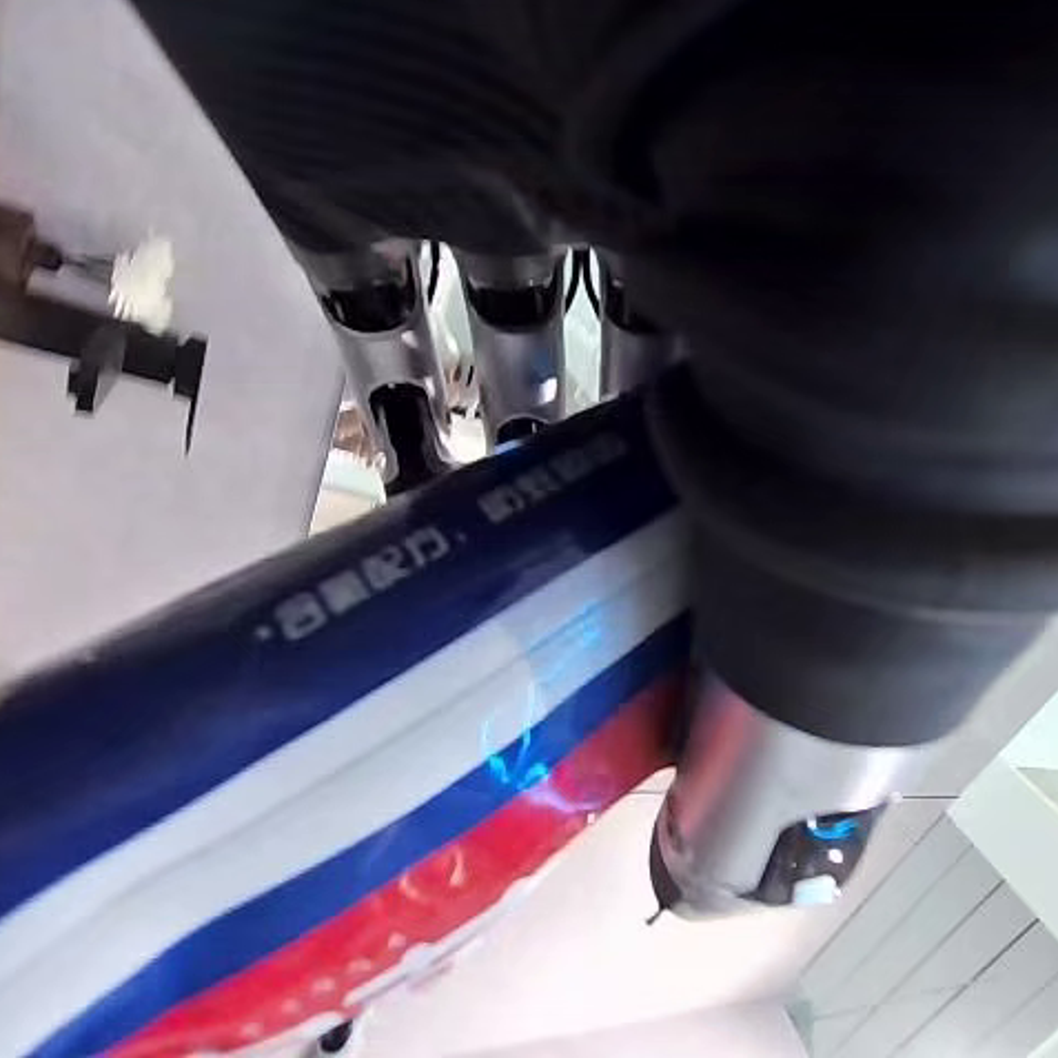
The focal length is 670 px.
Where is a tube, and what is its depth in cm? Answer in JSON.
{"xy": [316, 772], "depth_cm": 7.5}
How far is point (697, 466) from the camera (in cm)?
6.4
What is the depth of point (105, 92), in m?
0.476
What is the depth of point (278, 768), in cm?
7.2
